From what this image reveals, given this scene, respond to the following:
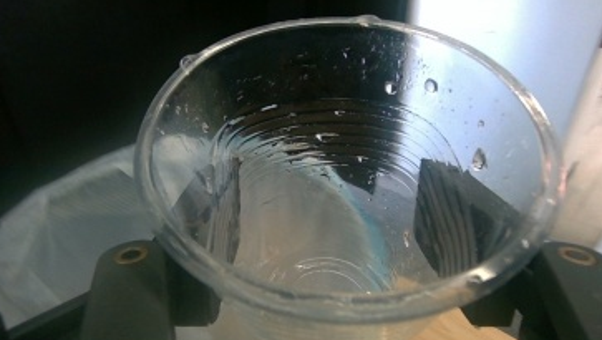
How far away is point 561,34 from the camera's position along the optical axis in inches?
51.27

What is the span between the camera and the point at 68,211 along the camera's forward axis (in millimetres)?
270

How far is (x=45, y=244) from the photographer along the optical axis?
0.247 m

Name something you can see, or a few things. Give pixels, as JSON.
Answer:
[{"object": "clear plastic cup", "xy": [345, 183]}]

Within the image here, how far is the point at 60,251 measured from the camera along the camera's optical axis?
0.258 metres

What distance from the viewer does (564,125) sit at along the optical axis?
142.7 centimetres

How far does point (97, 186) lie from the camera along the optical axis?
0.287 meters

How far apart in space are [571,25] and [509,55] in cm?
20.4

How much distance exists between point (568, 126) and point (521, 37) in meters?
0.407

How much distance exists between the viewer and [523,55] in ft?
4.534

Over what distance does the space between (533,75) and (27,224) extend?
5.395 feet

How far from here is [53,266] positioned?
0.823 feet

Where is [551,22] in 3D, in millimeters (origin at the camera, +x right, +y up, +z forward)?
(908, 536, 1297)

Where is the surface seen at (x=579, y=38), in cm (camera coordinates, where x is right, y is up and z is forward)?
(100.0, 47.1, 128.6)
